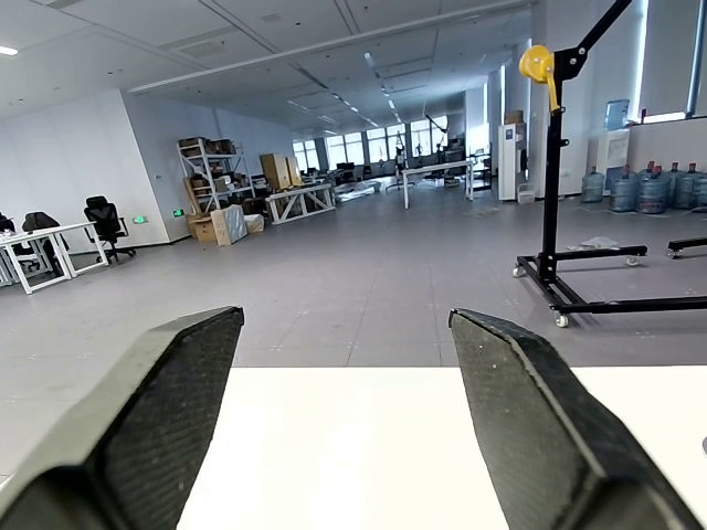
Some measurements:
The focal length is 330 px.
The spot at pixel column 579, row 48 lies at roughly 1715 millimeters from the camera.
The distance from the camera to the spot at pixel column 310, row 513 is 279 millimeters.
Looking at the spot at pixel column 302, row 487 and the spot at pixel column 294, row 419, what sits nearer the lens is the spot at pixel column 302, row 487.
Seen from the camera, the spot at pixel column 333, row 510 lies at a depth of 278 millimeters.
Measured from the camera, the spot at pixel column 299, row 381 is 452 millimeters away.
